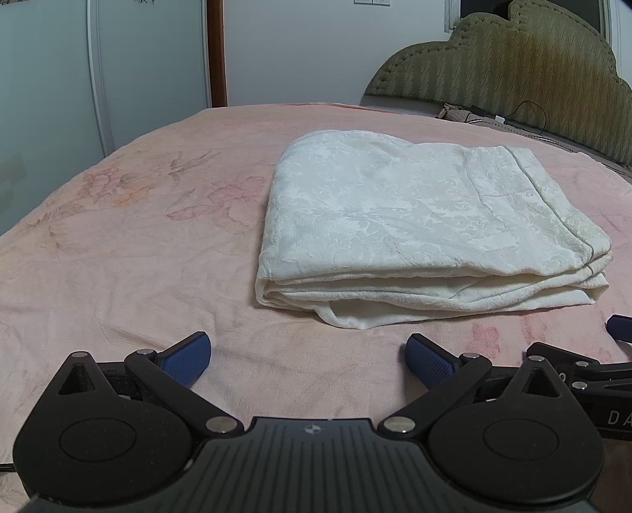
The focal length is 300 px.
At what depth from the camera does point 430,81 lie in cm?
118.9

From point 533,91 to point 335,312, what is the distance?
1.674 m

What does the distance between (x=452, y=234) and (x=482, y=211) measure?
6.6cm

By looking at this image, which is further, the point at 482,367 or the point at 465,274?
the point at 465,274

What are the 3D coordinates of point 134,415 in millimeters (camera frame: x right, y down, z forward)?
(-43, 38, 55)

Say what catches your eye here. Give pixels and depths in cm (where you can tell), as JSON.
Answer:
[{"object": "pink bedspread", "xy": [111, 257], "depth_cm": 19.2}, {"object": "folded pants", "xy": [416, 221]}, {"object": "headboard", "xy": [518, 61], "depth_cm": 100.6}]

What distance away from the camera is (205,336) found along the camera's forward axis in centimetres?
13.0

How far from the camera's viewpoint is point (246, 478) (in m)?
0.045

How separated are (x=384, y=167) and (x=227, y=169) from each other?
175 mm

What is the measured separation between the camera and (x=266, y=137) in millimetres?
434

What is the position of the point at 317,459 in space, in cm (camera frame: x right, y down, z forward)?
(0.0, 4.1, 5.1)

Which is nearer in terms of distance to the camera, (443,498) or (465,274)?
(443,498)

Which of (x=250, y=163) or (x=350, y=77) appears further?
(x=350, y=77)

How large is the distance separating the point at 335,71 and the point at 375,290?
4.780ft

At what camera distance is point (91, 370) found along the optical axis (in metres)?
0.070

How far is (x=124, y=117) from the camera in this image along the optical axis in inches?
31.06

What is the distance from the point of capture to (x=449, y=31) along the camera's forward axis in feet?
3.447

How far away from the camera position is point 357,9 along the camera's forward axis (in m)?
1.071
